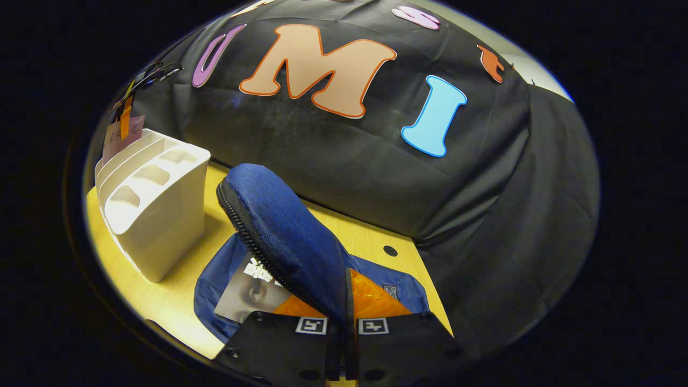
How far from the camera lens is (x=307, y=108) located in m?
0.378

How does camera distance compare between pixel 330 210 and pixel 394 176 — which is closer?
pixel 394 176

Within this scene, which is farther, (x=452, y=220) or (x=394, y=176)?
(x=452, y=220)

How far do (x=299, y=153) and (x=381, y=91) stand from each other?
0.960 feet

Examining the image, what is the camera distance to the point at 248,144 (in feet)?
1.412

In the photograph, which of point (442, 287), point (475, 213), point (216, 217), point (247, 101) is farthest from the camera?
point (442, 287)

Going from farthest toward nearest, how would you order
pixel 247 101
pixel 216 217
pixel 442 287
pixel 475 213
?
pixel 442 287 > pixel 475 213 > pixel 247 101 > pixel 216 217

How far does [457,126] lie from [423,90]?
16.0 centimetres

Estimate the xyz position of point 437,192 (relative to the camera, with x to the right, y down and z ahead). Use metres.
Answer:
(0.300, -0.023, 0.500)

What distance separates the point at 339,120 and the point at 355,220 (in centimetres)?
35.3

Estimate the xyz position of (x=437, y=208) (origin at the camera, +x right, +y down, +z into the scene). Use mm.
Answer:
(316, 38, 530)

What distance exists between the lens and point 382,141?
42.7cm

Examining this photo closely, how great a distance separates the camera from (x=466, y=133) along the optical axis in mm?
407

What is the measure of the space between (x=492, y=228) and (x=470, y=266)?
0.710ft

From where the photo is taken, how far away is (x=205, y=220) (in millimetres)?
277

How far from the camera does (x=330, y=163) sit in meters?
0.460

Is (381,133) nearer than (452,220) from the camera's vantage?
Yes

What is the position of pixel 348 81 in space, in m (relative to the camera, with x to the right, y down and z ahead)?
(0.009, -0.331, 0.338)

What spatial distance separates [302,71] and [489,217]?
0.884 meters

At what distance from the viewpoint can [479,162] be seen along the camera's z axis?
0.445 m

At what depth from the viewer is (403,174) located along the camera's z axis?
473 mm

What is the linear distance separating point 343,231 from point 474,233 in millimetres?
575

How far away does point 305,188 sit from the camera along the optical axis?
50.5 cm
